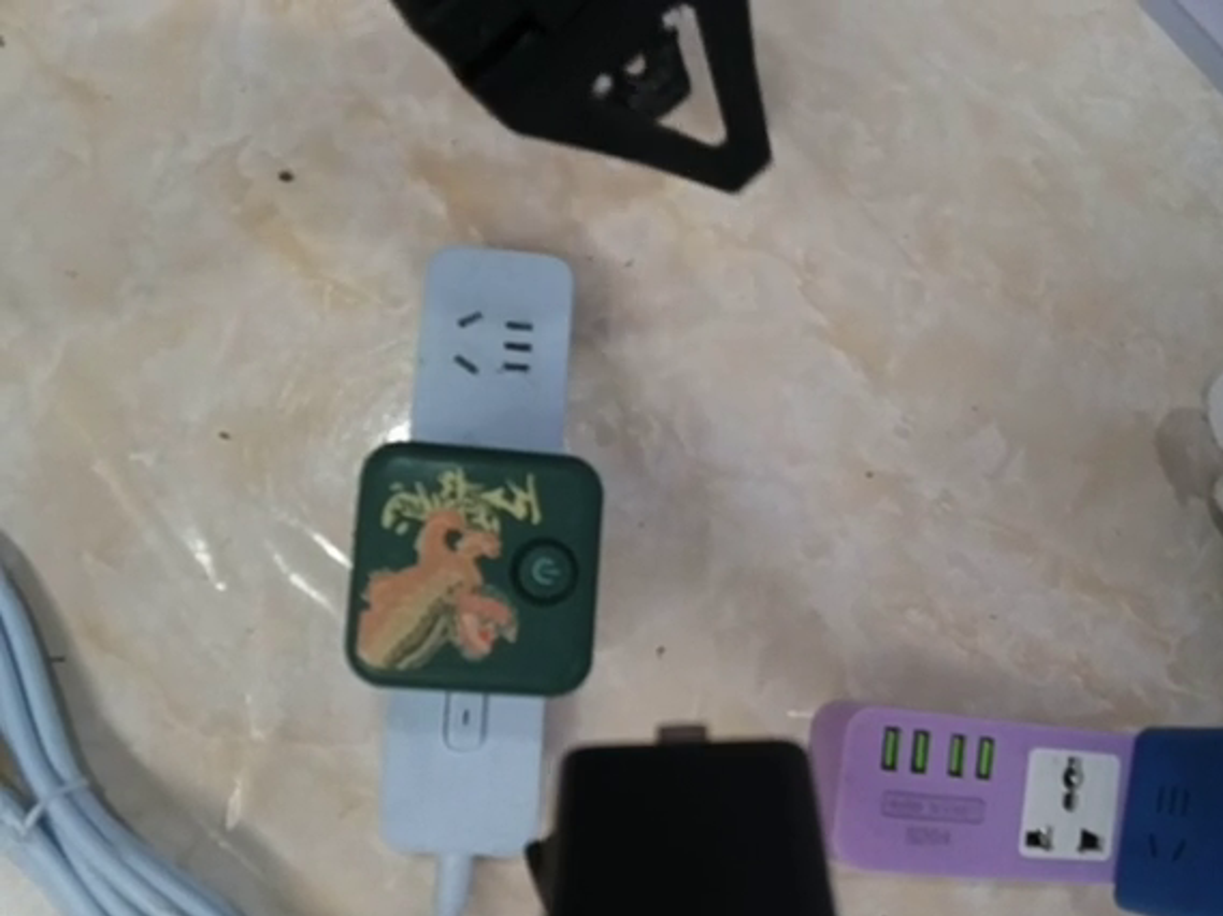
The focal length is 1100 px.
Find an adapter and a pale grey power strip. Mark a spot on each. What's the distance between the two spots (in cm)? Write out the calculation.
Adapter: pixel (929, 794), depth ≈ 31.7 cm
Pale grey power strip: pixel (461, 762), depth ≈ 29.3 cm
Difference across the image ≈ 13.5 cm
Depth difference = 31.7 − 29.3 = 2.4 cm
Straight-line distance = √(difference across the image² + depth difference²) = √(13.5² + 2.4²) = 13.7 cm
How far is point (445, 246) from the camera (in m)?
0.340
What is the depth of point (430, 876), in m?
0.313
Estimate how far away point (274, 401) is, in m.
0.323
